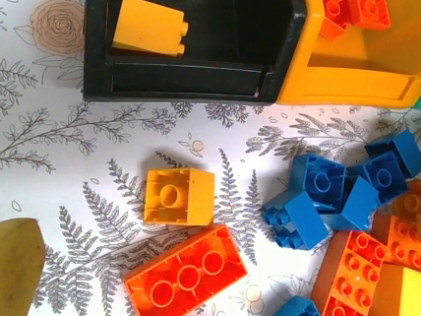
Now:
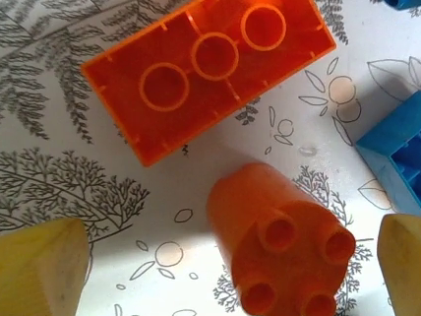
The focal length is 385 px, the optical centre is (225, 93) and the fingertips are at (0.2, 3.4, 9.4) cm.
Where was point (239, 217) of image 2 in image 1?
out of view
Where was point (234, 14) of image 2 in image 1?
[199, 255]
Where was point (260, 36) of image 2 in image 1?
[210, 267]
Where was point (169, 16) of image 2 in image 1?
[168, 255]
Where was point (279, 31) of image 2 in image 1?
[220, 265]
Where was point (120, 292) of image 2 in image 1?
out of view
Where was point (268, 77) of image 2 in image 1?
[213, 289]
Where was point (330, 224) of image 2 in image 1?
out of view
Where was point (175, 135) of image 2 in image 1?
out of view
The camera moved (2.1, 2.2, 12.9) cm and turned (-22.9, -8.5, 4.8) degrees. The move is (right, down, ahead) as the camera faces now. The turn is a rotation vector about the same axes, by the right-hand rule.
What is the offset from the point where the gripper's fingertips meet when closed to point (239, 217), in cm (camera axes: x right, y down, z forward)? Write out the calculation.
Same point in image 1: out of view, so can't triangulate
Depth ≈ 10.0 cm
Right of the camera = (x − centre x) × depth ÷ focal length = (239 − 225) × 10.0 ÷ 385 = 0.4 cm
Down from the camera = (y − centre y) × depth ÷ focal length = (217 − 93) × 10.0 ÷ 385 = 3.2 cm
Offset = (right, down, depth) − fingertips = (0.4, 3.2, 10.0) − (0.2, 3.4, 9.4) = (0.2, -0.2, 0.6) cm
Is that point where the fingertips would close? maybe
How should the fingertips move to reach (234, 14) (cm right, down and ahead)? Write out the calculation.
Same point in image 1: (199, 255)
Lens distortion: small
With the camera's turn undone = (199, 255) rotated by (22.9, 8.5, -4.8) degrees = (263, 92)
Shift in y = 92 − 14 = 78 px
Pixels from centre = 92 − 93 = -1 px
Depth = (focal length × move down − pixels from centre × move ahead) ÷ shift = (385 × 2.2 − (-1) × 12.9) ÷ 78 = (847 − (-12.9)) ÷ 78 = 859.9 ÷ 78 = 11.0 cm
Right of the camera = (x − centre x) × depth ÷ focal length = (234 − 225) × 11.0 ÷ 385 = 0.3 cm
Down from the camera = (y − centre y) × depth ÷ focal length = (14 − 93) × 11.0 ÷ 385 = -2.3 cm
Offset = (right, down, depth) − fingertips = (0.3, -2.3, 11.0) − (0.2, 3.4, 9.4) = (0.1, -5.7, 1.6) cm
Is that point where the fingertips would close? no
